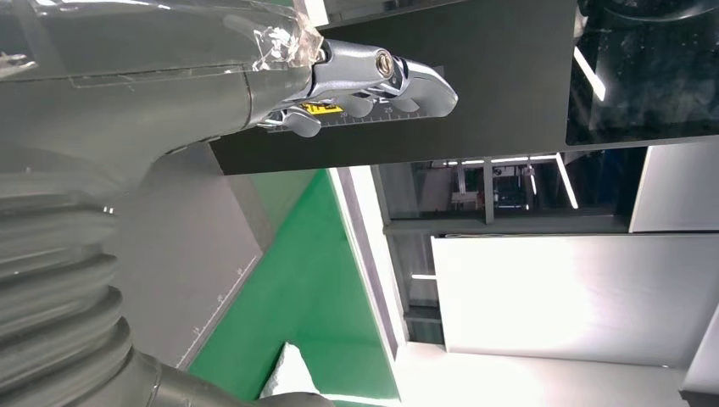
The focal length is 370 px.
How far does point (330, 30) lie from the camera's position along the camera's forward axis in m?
0.33
